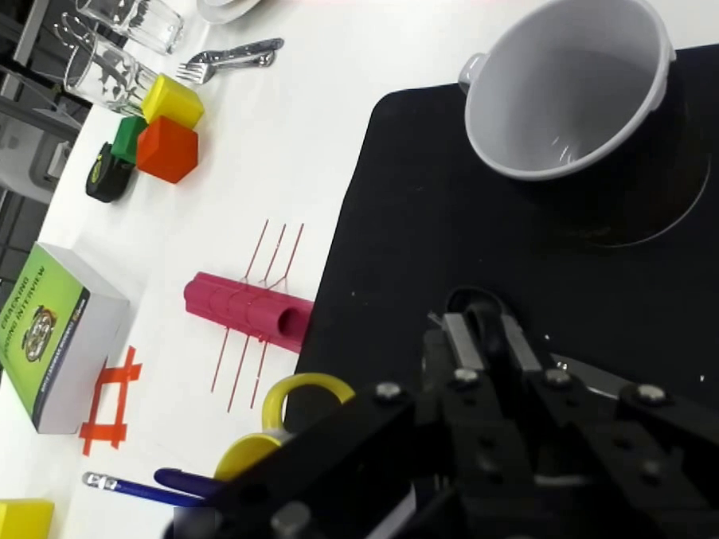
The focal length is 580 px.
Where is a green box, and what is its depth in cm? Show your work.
Pixel: (131, 124)
Endpoints: (122, 159), (135, 117)
Size in the image = √((135 - 122)² + (159 - 117)²) = 44 px
Real size ≈ 5.5 cm
Distance from the camera = focal length × real size / size in the image = 580 × 5.5 / 44 = 72.5 cm
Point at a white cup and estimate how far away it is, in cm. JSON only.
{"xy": [563, 88], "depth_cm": 30.3}
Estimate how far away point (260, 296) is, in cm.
48.7
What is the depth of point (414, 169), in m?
0.433
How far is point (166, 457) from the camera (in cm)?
54.5
